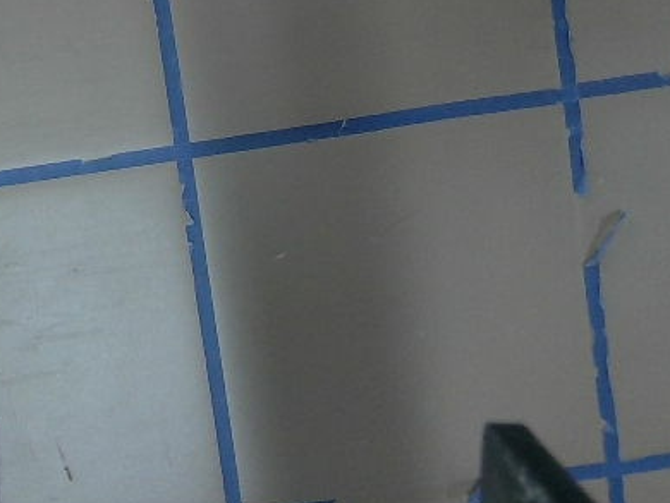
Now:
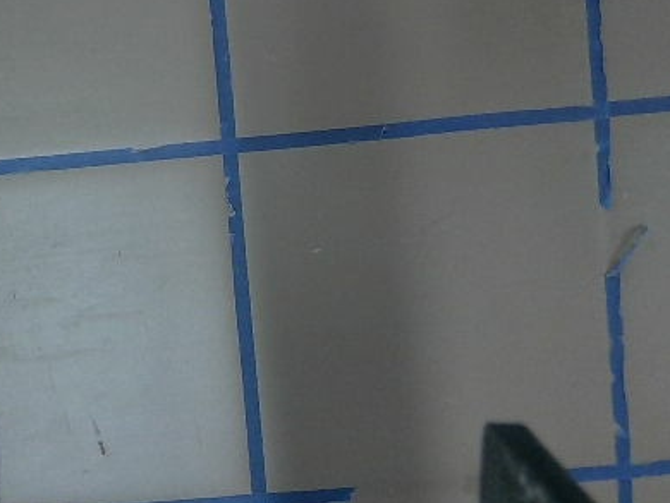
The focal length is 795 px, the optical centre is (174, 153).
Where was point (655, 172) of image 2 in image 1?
[630, 155]
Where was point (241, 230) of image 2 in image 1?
[200, 239]
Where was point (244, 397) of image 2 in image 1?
[214, 412]
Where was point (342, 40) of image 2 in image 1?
[295, 34]
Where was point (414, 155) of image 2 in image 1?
[377, 150]
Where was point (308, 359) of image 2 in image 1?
[278, 370]
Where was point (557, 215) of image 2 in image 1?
[530, 205]
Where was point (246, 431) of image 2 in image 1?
[218, 448]
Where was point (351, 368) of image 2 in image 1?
[323, 376]
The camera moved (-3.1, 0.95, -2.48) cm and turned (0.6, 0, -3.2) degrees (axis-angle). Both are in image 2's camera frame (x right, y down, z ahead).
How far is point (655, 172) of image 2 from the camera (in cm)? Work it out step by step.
In image 1: (630, 155)
Lens distortion: small
Without the rotation = (630, 155) rotated by (-0.6, 0, 3.2) degrees = (629, 189)
Parallax in x = 629 − 655 = -26 px
Pixels from centre = 629 − 174 = 455 px
Depth = (focal length × move right − pixels from centre × move ahead) ÷ parallax = (795 × (-3.1) − 455 × (-2.48)) ÷ (-26) = (-2464.5 − (-1128.4)) ÷ (-26) = -1336.1 ÷ (-26) = 51.4 cm
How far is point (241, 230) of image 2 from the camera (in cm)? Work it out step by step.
In image 1: (200, 239)
Lens distortion: small
Without the rotation = (200, 239) rotated by (-0.6, 0, 3.2) degrees = (195, 249)
Parallax in x = 195 − 241 = -46 px
Pixels from centre = 195 − 174 = 21 px
Depth = (focal length × move right − pixels from centre × move ahead) ÷ parallax = (795 × (-3.1) − 21 × (-2.48)) ÷ (-46) = (-2464.5 − (-52.08)) ÷ (-46) = -2412.42 ÷ (-46) = 52.4 cm
